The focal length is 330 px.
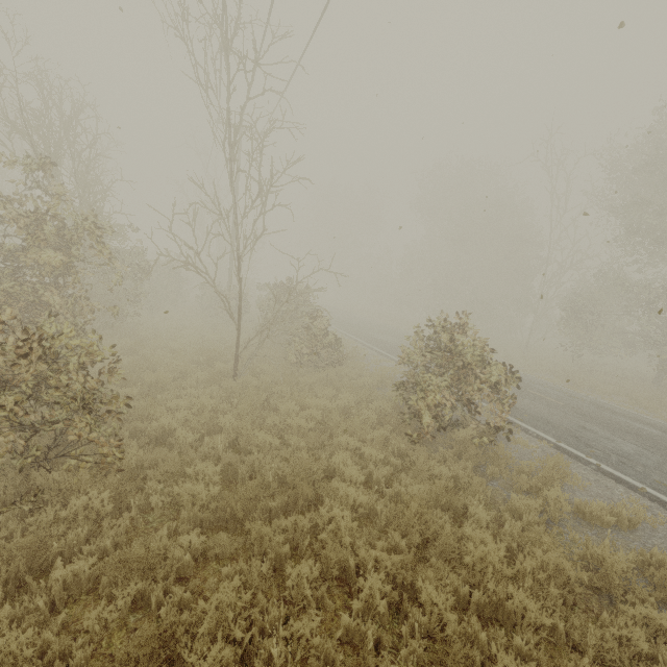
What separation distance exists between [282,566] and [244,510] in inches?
40.5

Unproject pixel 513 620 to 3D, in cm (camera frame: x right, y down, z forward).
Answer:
(221, 353, 410)

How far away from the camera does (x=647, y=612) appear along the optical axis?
409 cm

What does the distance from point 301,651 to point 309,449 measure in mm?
4051

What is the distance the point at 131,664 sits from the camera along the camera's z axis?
2.91 m

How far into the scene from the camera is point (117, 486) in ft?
16.2

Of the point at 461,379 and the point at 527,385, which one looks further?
the point at 527,385

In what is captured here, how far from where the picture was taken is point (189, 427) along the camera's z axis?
7223 mm

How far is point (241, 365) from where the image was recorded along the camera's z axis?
40.9 ft

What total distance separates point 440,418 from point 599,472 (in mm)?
4164

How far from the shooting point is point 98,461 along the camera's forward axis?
5.69 meters

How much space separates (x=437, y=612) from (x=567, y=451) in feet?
23.7

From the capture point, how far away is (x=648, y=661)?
145 inches

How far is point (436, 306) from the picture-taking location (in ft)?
113

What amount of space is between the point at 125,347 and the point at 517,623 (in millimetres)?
13391

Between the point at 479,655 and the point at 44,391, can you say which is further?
the point at 44,391

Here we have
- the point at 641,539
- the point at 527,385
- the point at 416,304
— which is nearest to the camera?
the point at 641,539

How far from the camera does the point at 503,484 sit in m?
7.16

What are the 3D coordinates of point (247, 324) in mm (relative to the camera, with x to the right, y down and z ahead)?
(-4963, -511, 19250)

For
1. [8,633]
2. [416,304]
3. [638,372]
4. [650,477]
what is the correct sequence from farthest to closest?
[416,304]
[638,372]
[650,477]
[8,633]

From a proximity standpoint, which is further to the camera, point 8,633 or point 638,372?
point 638,372

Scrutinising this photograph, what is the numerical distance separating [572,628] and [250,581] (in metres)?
3.97

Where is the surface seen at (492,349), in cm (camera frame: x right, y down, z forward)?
(388, 39, 814)
